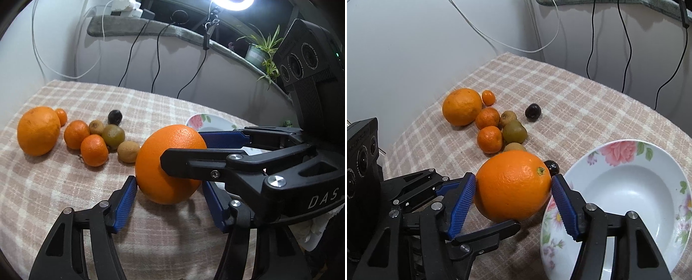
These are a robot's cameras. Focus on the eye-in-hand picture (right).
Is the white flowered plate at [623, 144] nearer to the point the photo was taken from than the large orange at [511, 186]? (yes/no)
no
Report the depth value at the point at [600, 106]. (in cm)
22 cm
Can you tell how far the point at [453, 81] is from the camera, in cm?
36 cm
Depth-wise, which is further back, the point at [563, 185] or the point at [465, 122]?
the point at [465, 122]
